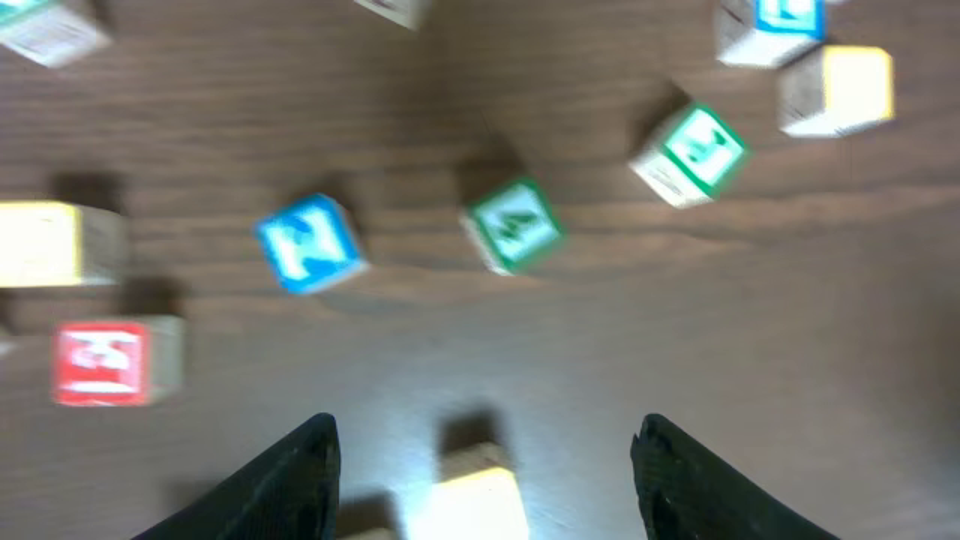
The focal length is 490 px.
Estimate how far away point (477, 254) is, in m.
0.23
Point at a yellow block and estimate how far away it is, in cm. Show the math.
Position in the image: (41, 230)
Opposite edges: (41, 201), (41, 285)
Size in the image = 285 - 201 = 84 px
Real size ≈ 3.1 cm
Depth = focal length · real size / size in the image = 490 · 3.1 / 84 = 18.1 cm
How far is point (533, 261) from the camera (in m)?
0.23
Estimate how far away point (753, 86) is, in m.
0.24
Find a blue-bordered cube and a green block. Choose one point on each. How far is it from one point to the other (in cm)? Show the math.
Blue-bordered cube: at (308, 239), depth ≈ 18.8 cm
Green block: at (512, 224), depth ≈ 20.0 cm
Offset in the image plane ≈ 8.0 cm
Depth offset = 20.0 - 18.8 = 1.2 cm
Straight-line distance = √(offset in the image plane² + depth offset²) = √(8.0² + 1.2²) = 8.1 cm
